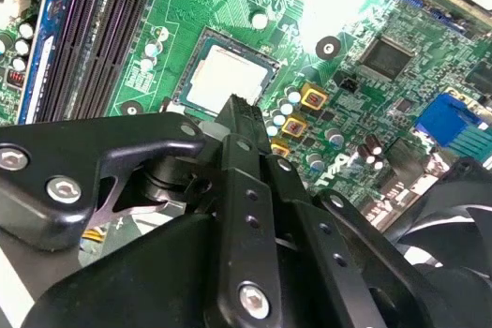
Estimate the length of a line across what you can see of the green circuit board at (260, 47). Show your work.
True span ≈ 15.3 cm
Endpoints: (149, 4), (421, 111)
Span in pixels = √((421 - 149)² + (111 - 4)²) = 292 px
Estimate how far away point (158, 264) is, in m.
0.069
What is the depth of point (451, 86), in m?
0.193
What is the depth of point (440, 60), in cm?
18.5
